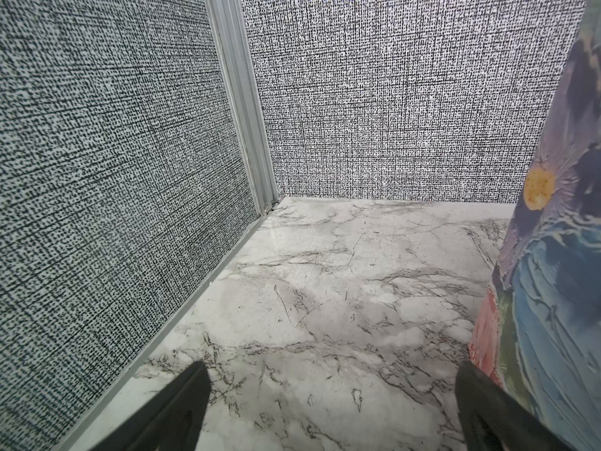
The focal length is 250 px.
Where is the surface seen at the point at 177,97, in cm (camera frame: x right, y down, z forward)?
(-16.9, -16.7, 37.9)

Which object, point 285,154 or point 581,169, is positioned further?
point 285,154

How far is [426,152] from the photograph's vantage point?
0.439 meters

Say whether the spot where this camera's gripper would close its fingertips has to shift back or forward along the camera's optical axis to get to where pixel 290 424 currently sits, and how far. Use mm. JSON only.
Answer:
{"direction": "forward", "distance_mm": 98}

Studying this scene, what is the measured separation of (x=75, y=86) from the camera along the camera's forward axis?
27.3 centimetres

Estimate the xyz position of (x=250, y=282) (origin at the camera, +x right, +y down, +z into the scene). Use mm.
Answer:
(-62, 69, 332)

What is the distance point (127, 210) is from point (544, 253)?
38.5cm

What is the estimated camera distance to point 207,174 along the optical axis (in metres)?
0.438

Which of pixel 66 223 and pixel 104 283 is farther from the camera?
pixel 104 283

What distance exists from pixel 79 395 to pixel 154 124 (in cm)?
29.3

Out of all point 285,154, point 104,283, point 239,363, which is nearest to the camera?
point 239,363

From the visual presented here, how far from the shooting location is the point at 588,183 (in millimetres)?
86

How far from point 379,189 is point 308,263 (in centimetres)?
24.3

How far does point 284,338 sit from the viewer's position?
0.253 meters

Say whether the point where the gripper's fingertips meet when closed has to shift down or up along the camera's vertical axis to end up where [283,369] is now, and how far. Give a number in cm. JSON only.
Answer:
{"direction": "down", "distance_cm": 6.8}

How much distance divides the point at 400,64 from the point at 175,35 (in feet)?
1.087

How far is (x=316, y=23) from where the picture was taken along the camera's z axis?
16.13 inches

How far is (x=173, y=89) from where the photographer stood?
37.2cm

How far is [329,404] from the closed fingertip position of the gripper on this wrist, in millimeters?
131

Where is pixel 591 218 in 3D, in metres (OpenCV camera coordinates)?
(0.112, -0.003, 0.084)

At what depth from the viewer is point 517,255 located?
0.132m

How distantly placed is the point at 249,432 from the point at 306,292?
13.7 cm

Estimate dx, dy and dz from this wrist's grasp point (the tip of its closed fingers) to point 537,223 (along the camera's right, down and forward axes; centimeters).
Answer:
(11.2, -5.4, 2.4)

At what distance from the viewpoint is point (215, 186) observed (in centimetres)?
45.8

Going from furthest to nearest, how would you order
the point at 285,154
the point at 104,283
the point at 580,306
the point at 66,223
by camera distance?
1. the point at 285,154
2. the point at 104,283
3. the point at 66,223
4. the point at 580,306

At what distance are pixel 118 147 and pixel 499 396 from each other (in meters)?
0.379

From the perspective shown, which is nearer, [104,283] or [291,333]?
[291,333]
